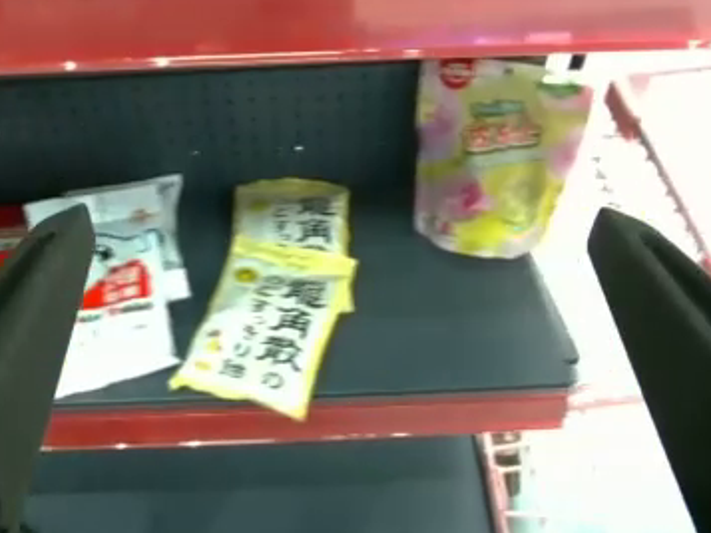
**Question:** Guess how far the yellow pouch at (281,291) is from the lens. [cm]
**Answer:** 67.1

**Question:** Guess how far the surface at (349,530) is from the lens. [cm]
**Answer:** 93.1

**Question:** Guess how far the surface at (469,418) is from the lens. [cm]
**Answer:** 66.0

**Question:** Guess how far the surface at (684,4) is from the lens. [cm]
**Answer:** 33.2

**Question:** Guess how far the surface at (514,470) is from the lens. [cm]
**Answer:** 106.0

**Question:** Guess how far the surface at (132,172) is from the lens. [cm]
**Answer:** 75.5

